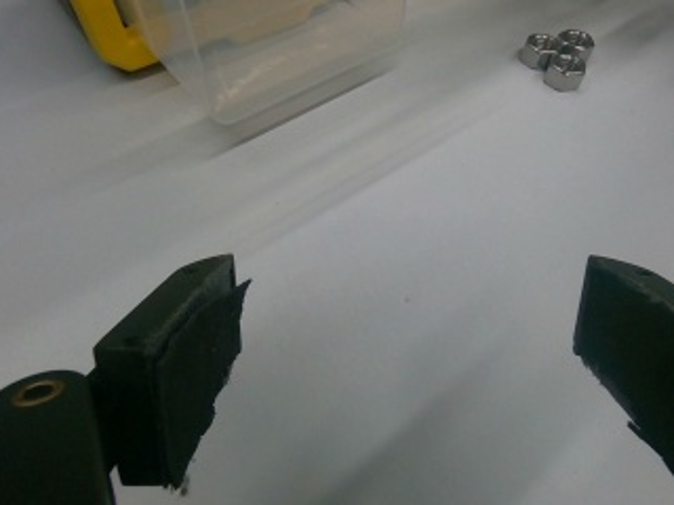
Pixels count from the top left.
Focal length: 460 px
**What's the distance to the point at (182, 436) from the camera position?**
7.3 cm

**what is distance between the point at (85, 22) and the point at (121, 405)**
25.3 cm

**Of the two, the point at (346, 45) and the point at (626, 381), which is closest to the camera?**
the point at (626, 381)

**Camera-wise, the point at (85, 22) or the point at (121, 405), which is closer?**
the point at (121, 405)

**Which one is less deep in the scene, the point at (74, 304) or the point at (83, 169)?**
the point at (74, 304)

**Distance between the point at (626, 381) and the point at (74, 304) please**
19.5 cm

